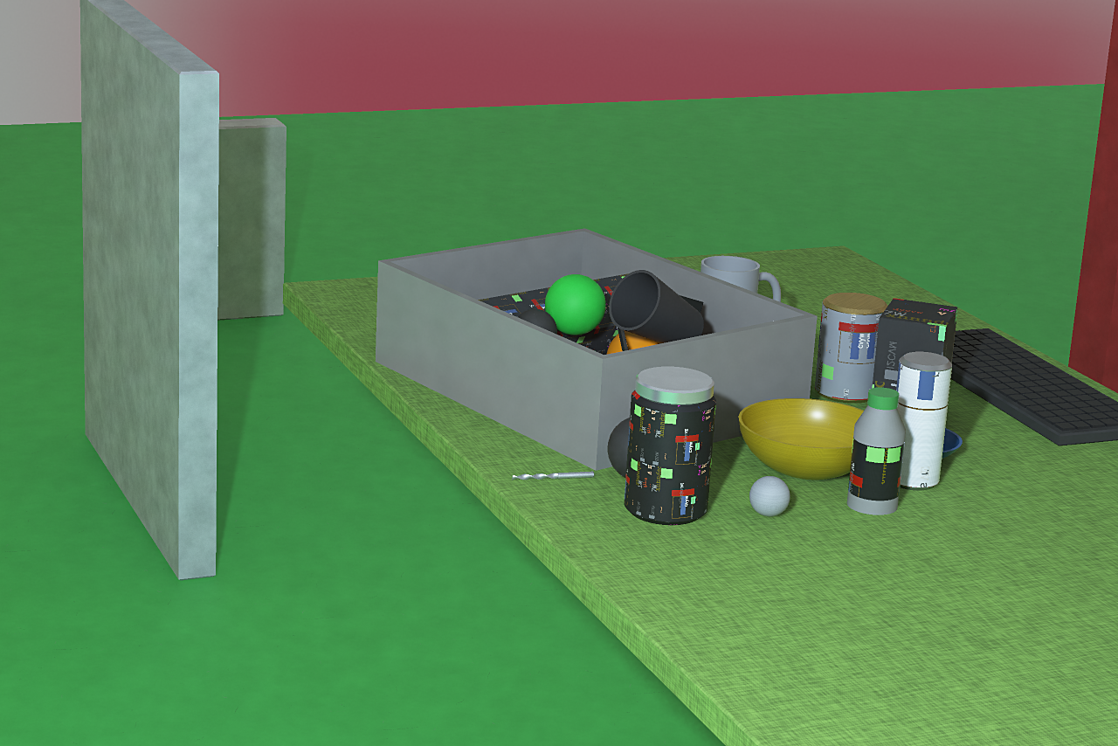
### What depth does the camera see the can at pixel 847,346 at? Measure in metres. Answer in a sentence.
In camera coordinates, the can at pixel 847,346 has a depth of 2.62 metres.

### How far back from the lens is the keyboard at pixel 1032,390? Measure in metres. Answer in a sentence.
Relative to the camera, the keyboard at pixel 1032,390 sits at a depth of 2.66 metres.

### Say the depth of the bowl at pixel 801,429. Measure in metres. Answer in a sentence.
Measured from the camera, the bowl at pixel 801,429 is 2.49 metres away.

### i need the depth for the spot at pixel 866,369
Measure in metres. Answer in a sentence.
The picture puts the spot at pixel 866,369 at a depth of 2.63 metres.

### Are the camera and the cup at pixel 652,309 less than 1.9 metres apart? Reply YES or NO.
NO

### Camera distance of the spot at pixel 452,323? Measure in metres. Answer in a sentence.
From where the picture was taken, the spot at pixel 452,323 is about 2.56 metres away.

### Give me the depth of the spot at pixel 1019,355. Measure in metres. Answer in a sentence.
The distance from the camera to the spot at pixel 1019,355 is 2.79 metres.

